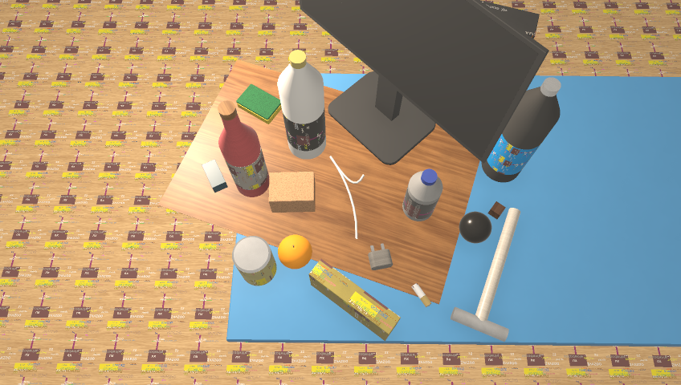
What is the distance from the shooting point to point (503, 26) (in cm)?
73.7

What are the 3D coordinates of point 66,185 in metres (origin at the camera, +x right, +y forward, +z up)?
(-1.144, 2.158, 0.028)

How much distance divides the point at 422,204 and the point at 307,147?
284 millimetres

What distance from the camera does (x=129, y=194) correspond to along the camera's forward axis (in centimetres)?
214.3

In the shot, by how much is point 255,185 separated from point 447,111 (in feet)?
1.392

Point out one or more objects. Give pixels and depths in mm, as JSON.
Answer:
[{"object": "bottle", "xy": [303, 107], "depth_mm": 987}, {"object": "battery", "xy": [421, 294], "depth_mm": 1046}]

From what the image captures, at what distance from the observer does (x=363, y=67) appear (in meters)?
2.405

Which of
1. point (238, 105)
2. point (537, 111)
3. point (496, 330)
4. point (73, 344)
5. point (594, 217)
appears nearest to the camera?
point (537, 111)

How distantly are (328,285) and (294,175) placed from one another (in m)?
0.254

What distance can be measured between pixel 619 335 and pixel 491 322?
259 millimetres

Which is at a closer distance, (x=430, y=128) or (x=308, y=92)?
(x=308, y=92)

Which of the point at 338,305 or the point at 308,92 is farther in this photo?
the point at 338,305

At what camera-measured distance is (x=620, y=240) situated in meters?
1.111

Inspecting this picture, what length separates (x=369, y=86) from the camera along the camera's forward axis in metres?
1.255

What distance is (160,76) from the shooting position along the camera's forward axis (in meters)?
2.382

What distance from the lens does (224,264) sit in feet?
6.642

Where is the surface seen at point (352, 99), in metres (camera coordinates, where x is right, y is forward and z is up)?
(0.030, 1.239, 0.222)

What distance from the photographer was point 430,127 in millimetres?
1208
